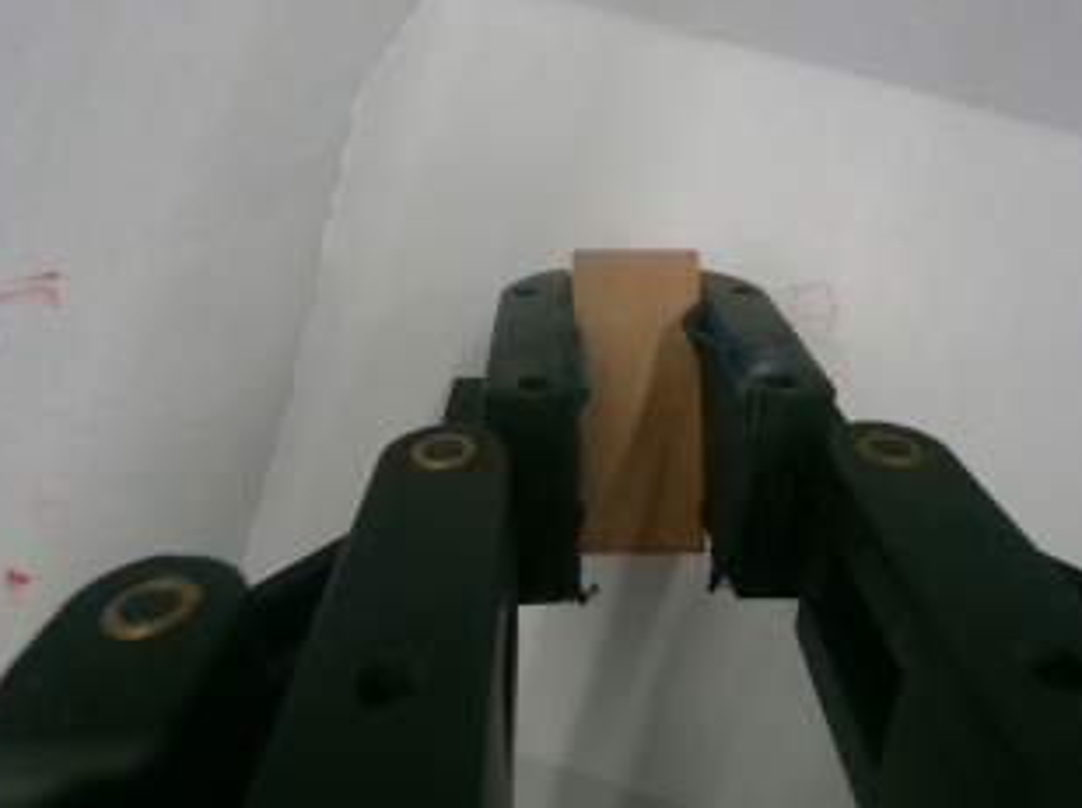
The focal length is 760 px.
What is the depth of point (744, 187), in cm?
11.4
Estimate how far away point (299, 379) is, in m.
0.11
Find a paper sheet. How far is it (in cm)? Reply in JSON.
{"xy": [964, 285], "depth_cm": 11.2}
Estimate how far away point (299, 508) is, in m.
0.11
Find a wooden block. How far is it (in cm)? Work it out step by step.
Position in the image: (639, 390)
Opposite edges: (635, 248), (641, 549)
Size in the image = sqrt((641 - 635)^2 + (549 - 248)^2) = 301 px
Actual size ≈ 3.9 cm
Depth = focal length * actual size / size in the image = 760 * 3.9 / 301 = 9.8 cm
